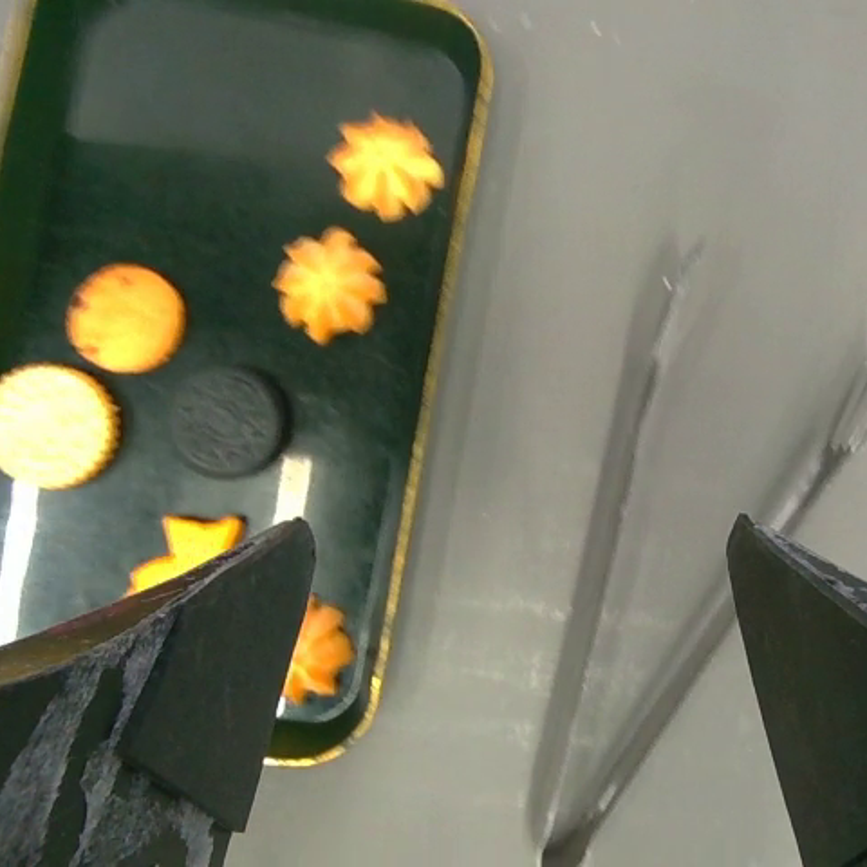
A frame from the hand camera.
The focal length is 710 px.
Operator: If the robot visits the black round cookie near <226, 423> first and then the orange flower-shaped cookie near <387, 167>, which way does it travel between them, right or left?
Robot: right
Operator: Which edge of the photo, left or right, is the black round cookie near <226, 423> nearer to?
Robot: left
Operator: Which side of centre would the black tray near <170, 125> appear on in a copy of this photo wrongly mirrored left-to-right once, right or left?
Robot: right
